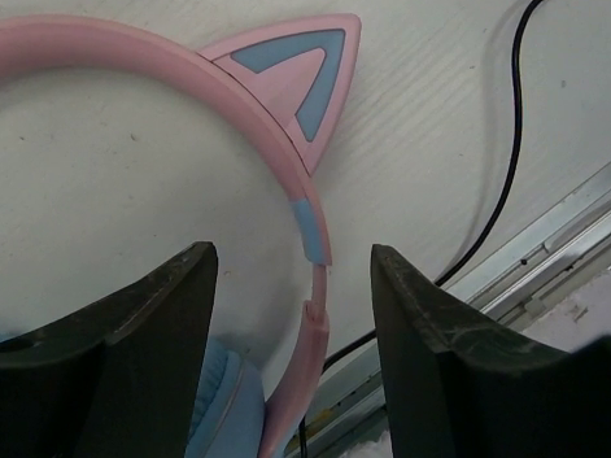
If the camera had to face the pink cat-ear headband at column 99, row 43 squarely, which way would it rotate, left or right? left
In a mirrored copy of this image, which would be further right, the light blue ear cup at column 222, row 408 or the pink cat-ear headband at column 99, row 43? the pink cat-ear headband
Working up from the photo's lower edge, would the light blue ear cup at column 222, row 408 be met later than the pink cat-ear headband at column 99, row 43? no
